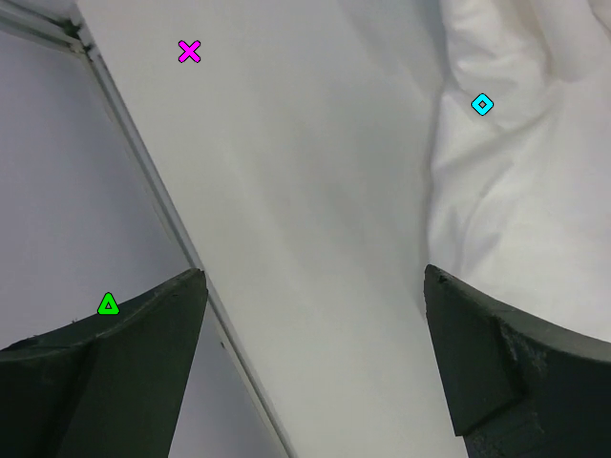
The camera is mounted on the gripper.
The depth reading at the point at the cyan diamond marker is 29 centimetres.
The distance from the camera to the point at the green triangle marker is 37 centimetres.
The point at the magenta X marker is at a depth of 39 centimetres.
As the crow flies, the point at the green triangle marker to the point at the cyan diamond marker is 39 centimetres.
